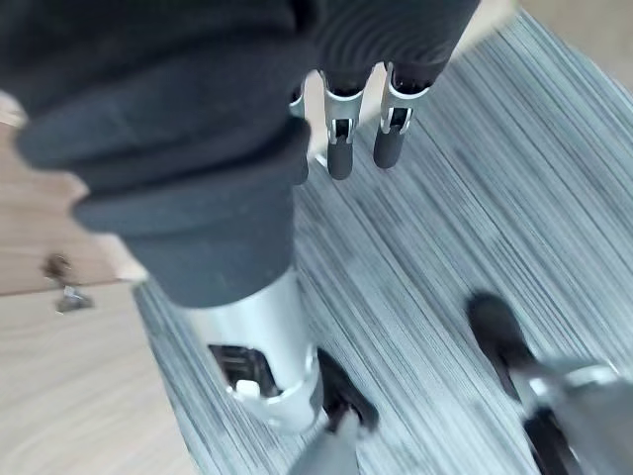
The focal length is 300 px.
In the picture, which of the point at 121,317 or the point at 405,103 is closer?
the point at 405,103

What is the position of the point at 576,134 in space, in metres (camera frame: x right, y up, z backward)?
(0.440, 0.187, -0.487)

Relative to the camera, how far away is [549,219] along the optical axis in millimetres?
485

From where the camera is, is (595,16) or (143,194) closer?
(143,194)

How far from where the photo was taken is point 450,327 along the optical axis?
50.9 centimetres

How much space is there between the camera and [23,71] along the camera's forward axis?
0.037 metres

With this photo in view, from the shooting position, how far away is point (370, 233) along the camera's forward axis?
56.0cm

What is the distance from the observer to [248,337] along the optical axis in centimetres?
11.0

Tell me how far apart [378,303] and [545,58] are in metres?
0.514

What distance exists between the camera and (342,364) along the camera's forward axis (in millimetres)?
551

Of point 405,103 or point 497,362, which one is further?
point 497,362

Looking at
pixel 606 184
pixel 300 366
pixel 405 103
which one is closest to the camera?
pixel 405 103

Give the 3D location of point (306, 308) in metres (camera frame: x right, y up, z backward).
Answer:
(-0.003, -0.116, -0.580)

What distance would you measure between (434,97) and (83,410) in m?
0.762

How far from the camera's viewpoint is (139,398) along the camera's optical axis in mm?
513

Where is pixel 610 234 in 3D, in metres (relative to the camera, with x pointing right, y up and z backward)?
(0.471, 0.022, -0.459)

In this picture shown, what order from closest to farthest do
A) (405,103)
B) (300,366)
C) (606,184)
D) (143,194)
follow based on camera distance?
(143,194)
(405,103)
(300,366)
(606,184)

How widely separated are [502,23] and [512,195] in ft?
1.054

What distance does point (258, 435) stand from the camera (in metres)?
0.581

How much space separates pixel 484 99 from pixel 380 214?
0.884 ft

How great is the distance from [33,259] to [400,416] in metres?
0.635

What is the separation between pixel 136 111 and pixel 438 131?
0.604 m

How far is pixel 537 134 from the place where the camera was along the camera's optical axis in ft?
1.651
